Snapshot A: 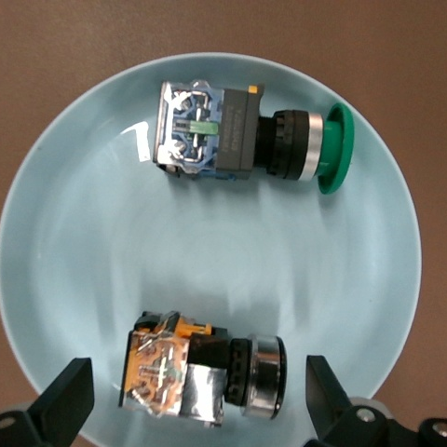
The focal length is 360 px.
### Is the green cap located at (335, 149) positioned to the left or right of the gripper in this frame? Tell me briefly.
The answer is right.

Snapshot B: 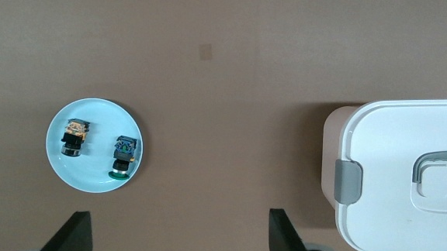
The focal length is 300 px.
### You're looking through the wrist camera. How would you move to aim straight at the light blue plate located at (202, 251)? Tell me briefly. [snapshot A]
0 mm to the right and 50 mm up.

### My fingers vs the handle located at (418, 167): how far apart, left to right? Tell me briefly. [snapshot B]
About 325 mm to the right, I think.

